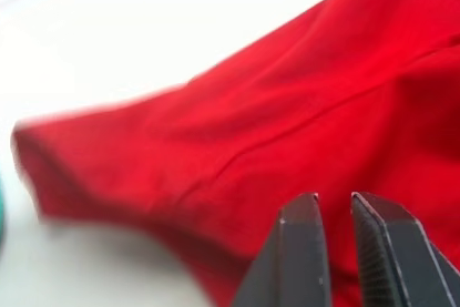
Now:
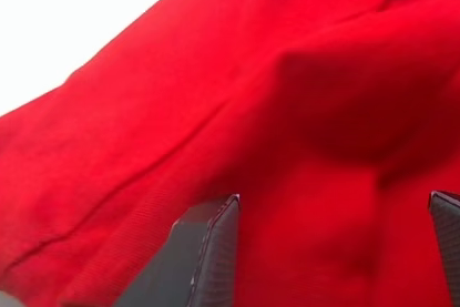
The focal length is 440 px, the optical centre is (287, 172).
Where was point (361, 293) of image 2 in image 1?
hidden
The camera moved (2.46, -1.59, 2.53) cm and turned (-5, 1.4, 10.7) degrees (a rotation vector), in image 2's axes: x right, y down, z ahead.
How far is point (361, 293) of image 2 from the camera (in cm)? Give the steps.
Same point in image 1: hidden, so can't triangulate
Depth ≈ 10.3 cm
